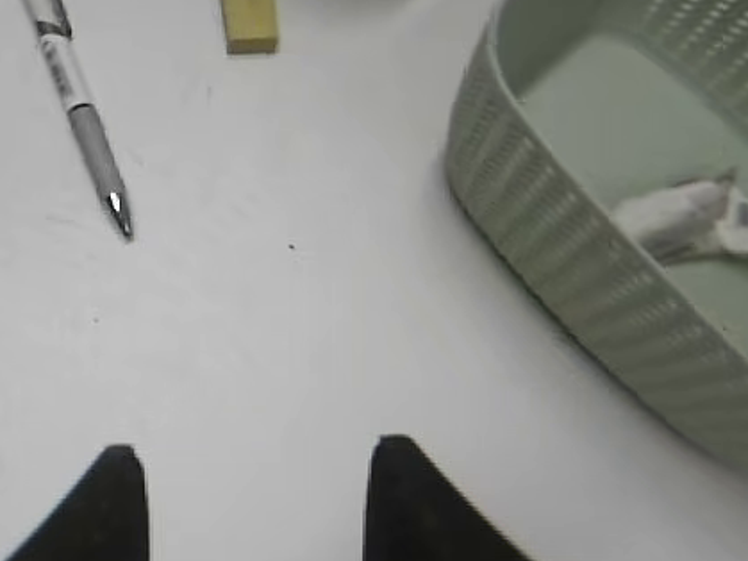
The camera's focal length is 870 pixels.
So is the waste paper at (693, 222) closer to the fingertips, or the basket at (550, 251)?
Answer: the basket
